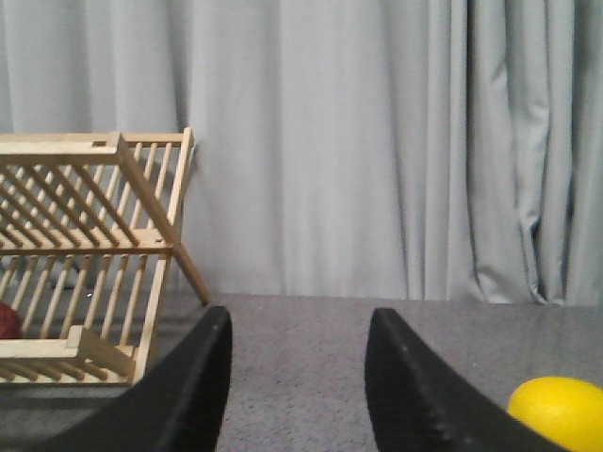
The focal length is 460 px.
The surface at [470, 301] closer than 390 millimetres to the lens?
nope

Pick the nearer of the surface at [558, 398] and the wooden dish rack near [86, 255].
the surface at [558, 398]

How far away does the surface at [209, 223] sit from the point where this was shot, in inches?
approx. 29.3 inches

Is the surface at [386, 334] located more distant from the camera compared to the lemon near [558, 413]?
nope

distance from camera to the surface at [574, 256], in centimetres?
approx. 69.7 centimetres

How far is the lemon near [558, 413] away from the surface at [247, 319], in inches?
approx. 16.8 inches

